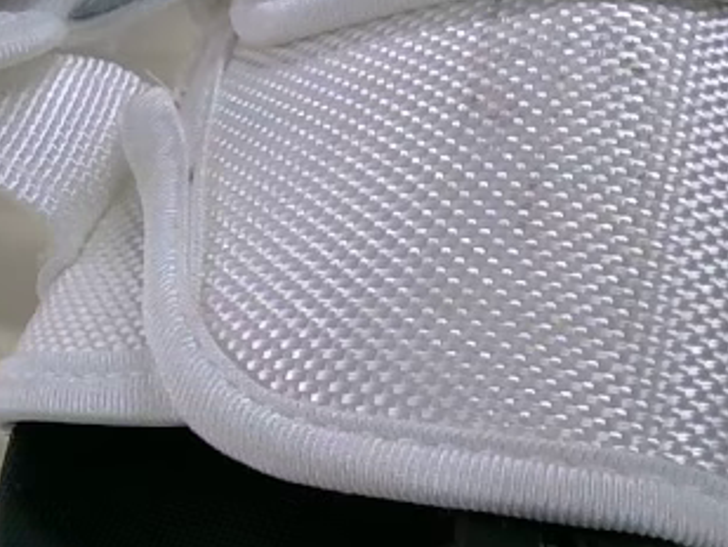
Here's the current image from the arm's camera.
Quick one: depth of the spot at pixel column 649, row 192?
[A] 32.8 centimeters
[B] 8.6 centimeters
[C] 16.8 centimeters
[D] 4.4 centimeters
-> B
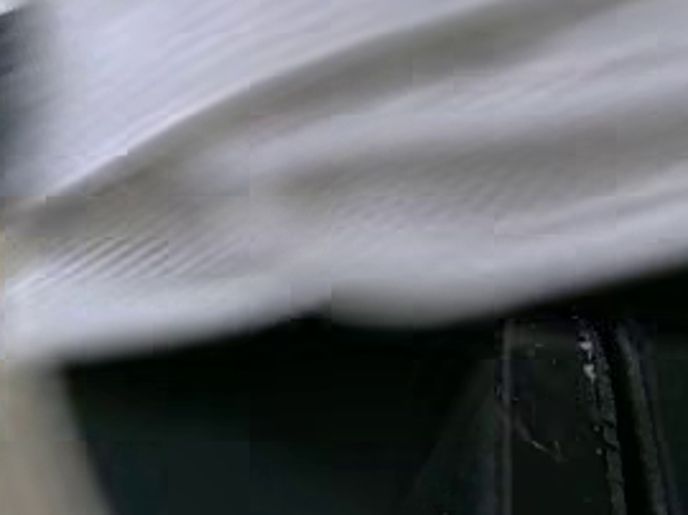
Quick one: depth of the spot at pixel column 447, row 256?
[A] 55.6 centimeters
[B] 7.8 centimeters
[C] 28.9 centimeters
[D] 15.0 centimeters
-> B
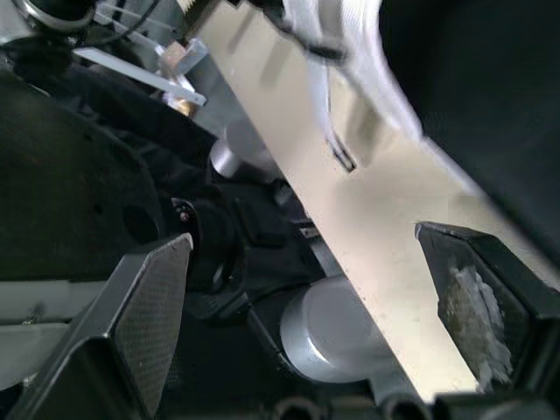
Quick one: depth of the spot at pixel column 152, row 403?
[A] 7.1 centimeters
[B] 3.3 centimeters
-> A
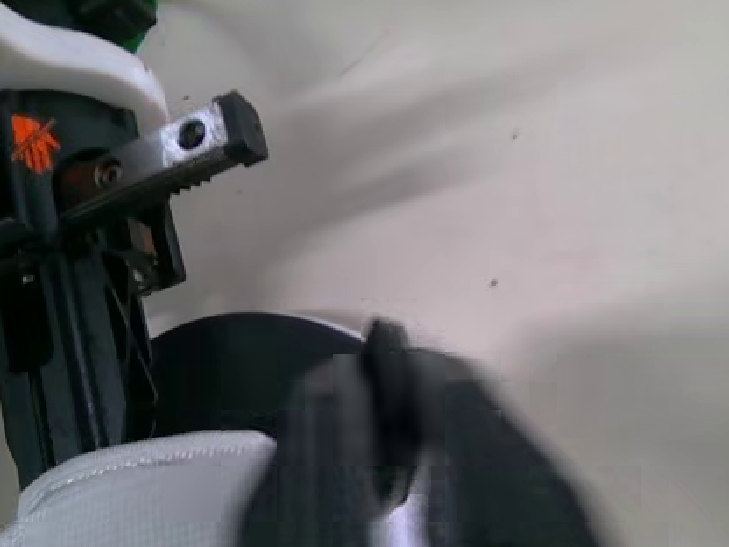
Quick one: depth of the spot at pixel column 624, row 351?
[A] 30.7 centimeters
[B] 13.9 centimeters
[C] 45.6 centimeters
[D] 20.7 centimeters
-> B
